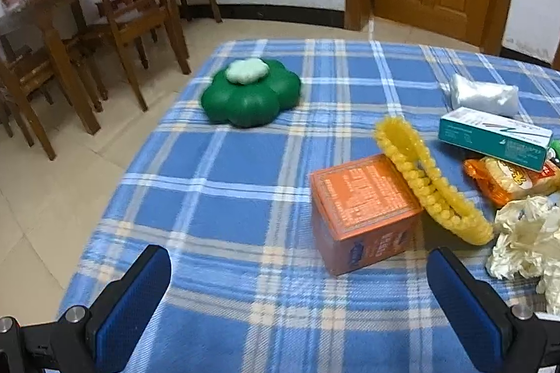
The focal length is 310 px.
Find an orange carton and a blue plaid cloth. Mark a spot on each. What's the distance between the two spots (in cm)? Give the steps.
Orange carton: at (366, 211), depth ≈ 14.4 cm
Blue plaid cloth: at (264, 363), depth ≈ 13.1 cm
Difference in the image plane ≈ 9.4 cm
Depth difference = 14.4 − 13.1 = 1.3 cm
Straight-line distance = √(difference in the image plane² + depth difference²) = √(9.4² + 1.3²) = 9.5 cm
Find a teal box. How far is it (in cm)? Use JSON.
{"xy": [509, 139], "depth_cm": 17.7}
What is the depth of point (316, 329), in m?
0.144
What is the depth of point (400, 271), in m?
0.164
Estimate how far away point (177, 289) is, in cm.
16.2
